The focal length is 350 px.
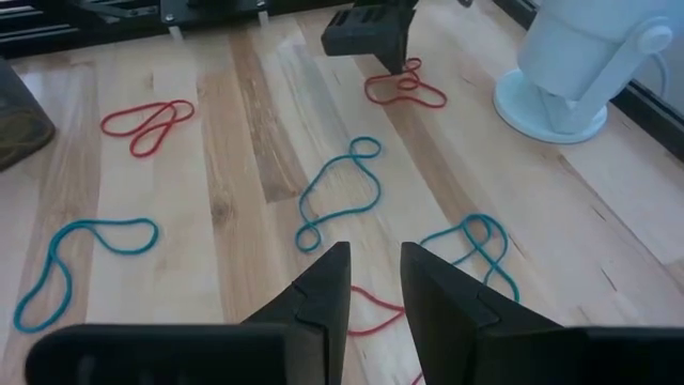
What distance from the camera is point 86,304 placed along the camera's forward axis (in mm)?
232

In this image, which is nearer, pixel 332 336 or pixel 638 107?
pixel 332 336

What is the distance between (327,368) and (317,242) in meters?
0.20

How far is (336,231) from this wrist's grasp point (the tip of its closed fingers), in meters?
0.16

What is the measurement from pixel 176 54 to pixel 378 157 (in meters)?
0.28

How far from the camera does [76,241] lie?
26.0cm

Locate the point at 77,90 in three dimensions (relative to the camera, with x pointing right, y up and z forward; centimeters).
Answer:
(-28.2, 11.0, 36.3)

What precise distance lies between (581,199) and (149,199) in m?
0.35

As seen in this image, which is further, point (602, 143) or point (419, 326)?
point (602, 143)

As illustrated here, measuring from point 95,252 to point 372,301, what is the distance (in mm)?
207

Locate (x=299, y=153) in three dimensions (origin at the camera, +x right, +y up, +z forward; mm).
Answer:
(-39, 37, 311)

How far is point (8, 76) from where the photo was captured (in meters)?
0.27

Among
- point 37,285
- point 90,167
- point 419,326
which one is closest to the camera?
point 419,326

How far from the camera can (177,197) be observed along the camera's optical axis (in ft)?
0.93

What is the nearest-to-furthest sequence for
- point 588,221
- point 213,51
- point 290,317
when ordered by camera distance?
1. point 290,317
2. point 588,221
3. point 213,51

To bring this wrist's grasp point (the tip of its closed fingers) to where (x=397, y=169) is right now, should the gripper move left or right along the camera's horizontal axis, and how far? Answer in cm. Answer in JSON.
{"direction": "right", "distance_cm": 3.6}

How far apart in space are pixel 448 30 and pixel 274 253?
13.90 inches

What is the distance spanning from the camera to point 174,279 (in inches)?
9.55

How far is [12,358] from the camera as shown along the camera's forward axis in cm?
21.3

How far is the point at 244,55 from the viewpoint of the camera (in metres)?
0.40

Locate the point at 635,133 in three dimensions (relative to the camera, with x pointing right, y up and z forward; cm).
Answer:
(27.8, 5.8, 32.6)

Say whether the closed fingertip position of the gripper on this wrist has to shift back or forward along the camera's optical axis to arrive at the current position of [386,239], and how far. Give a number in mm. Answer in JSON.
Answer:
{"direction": "forward", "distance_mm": 152}

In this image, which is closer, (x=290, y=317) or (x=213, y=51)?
(x=290, y=317)

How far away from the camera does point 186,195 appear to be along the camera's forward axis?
0.934ft

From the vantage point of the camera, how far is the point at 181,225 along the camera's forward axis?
0.881ft

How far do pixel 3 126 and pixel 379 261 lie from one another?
31.5 cm

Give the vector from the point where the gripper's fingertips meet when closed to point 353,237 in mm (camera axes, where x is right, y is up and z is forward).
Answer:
(-3, -14, 152)
